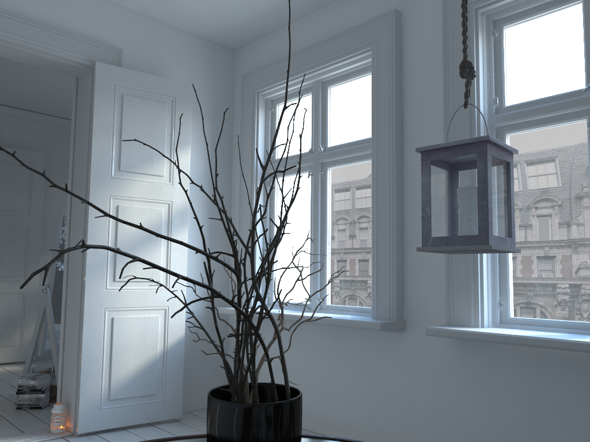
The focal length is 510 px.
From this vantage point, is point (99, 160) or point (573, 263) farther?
point (99, 160)

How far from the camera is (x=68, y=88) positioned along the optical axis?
508 cm

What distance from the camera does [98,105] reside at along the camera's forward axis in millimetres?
3272

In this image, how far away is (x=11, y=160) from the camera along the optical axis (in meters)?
5.62

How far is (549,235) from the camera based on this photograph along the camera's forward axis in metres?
2.39

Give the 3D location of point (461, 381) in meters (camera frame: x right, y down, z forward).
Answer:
(0.83, 0.76, 2.56)

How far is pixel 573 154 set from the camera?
7.67 ft

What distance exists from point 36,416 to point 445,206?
10.8 ft

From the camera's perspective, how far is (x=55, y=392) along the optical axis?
390 cm

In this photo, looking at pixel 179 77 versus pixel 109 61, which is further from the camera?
pixel 179 77

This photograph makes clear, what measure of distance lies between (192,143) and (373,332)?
1.95m

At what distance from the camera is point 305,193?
11.7 ft

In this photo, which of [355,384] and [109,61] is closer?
[355,384]

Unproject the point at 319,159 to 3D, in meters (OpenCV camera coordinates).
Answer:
(0.16, -0.47, 3.42)

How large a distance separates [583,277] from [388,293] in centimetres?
96

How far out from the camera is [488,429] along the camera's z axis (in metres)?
2.45

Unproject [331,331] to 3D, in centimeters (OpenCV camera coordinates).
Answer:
(23, 63, 321)

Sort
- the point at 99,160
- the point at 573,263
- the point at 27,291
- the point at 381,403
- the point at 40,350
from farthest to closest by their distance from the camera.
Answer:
the point at 27,291 > the point at 40,350 > the point at 99,160 > the point at 381,403 > the point at 573,263

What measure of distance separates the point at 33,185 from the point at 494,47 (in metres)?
5.04

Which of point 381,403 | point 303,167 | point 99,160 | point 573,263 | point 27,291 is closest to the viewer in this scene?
point 573,263

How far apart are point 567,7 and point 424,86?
0.75m

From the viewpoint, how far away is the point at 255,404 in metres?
0.88

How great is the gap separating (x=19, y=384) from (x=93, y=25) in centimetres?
260
